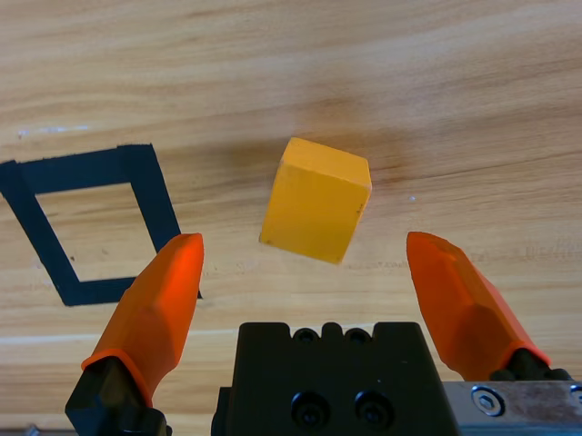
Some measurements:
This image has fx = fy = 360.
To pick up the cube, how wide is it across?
3.8 cm

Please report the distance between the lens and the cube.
14.6 cm

